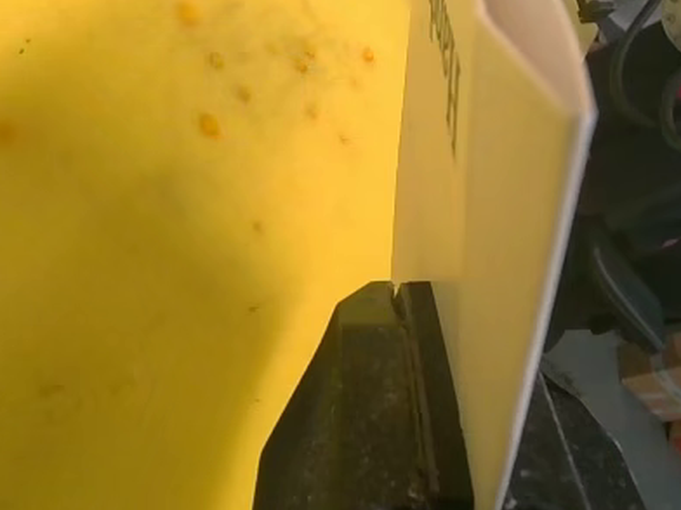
(1) In the actual world, the point at (407, 384) is how far from the point at (454, 467)? Roughly is fine.
Solution: 1 centimetre
(2) What's the range from the camera to the point at (568, 399)? Roughly is fine.
Solution: 7 centimetres
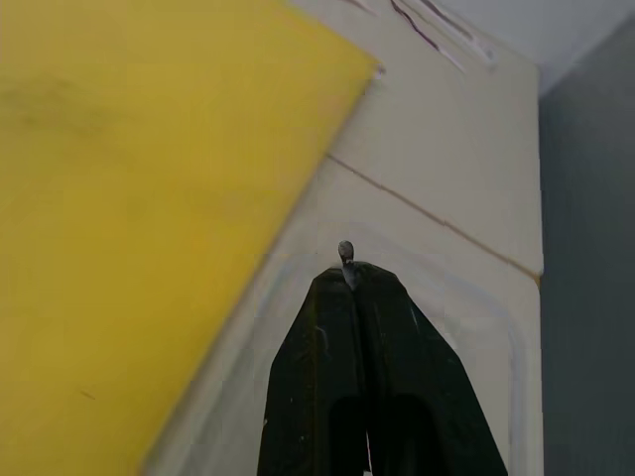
(3) In the actual world, the point at (385, 59) is how far from the point at (445, 26)? Roughly is fine.
Solution: 14 centimetres
(4) What's the range from the camera to the point at (500, 87)? Roughly is fine.
Solution: 43 centimetres
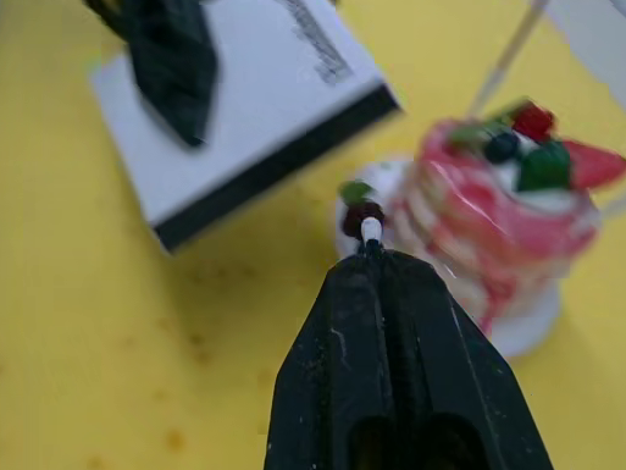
(5) In the actual world, the point at (408, 248) is how far from the point at (494, 398)? Roughly is fine.
Solution: 17 centimetres
(6) What's the range from the camera to the point at (494, 398)? Roughly is fine.
Solution: 6 centimetres
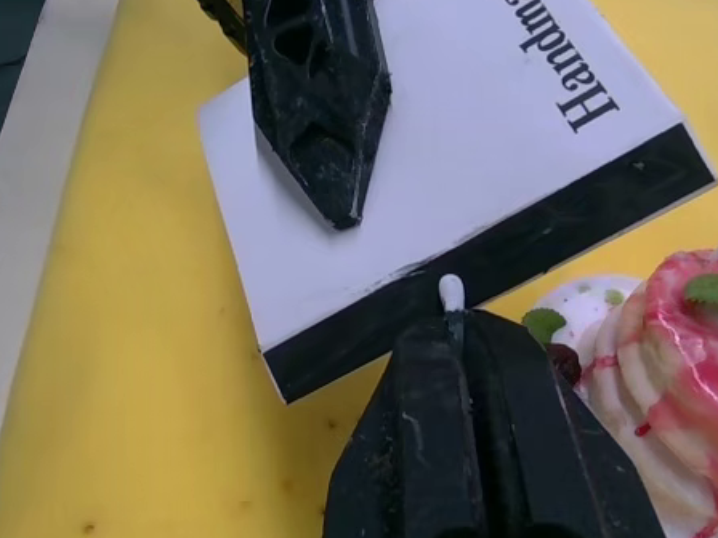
(7) In the actual world, the point at (436, 95) is how far from the match @ (449, 289)? Roughly is fine.
Solution: 4 centimetres
(8) What's the range from the camera to the match @ (449, 289)? Roughly is fine.
Solution: 11 centimetres
